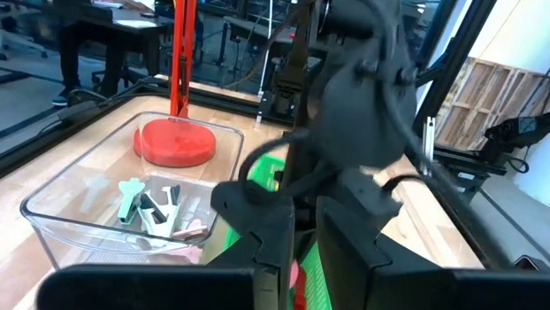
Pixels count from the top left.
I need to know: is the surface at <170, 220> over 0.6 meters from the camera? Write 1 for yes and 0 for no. 0
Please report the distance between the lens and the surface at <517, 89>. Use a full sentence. Seen from the camera, the surface at <517, 89> lies at a depth of 3.545 meters.
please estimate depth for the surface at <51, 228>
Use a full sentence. The range from the camera to the surface at <51, 228> is 0.225 meters.
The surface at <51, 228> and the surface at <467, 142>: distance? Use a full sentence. The segment joining the surface at <51, 228> and the surface at <467, 142> has a length of 4.543 meters.
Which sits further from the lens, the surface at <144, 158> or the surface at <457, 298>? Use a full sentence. Looking at the surface at <457, 298> and the surface at <144, 158>, the one further back is the surface at <144, 158>.
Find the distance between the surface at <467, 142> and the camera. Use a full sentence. The range from the camera to the surface at <467, 142> is 3.816 meters.
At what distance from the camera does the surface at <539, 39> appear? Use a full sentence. The camera is separated from the surface at <539, 39> by 3.328 meters.
